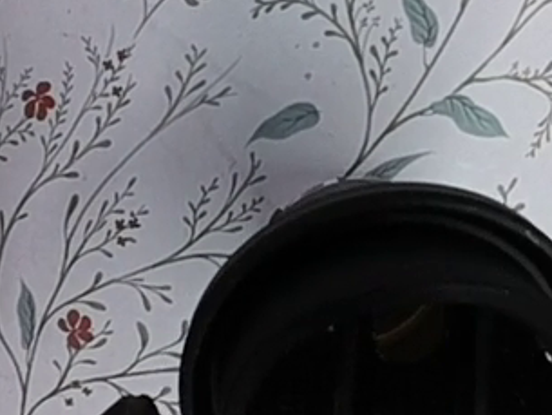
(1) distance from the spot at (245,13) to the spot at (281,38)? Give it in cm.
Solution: 1.6 cm
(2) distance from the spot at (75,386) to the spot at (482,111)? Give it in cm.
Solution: 19.4 cm
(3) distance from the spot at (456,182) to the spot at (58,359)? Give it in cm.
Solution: 17.2 cm
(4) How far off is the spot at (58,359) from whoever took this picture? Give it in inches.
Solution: 9.4 in
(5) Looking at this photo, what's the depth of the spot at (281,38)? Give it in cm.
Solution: 21.2 cm
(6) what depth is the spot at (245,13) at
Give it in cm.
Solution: 21.1 cm
